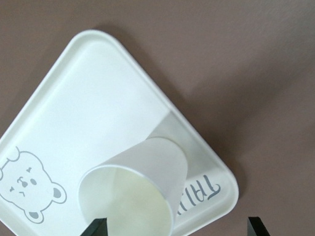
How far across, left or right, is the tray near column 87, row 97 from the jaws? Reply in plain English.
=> Measured sideways from the fingers, the position of the tray near column 87, row 97 is 9.5 cm left.
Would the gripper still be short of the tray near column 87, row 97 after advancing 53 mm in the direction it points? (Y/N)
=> Y
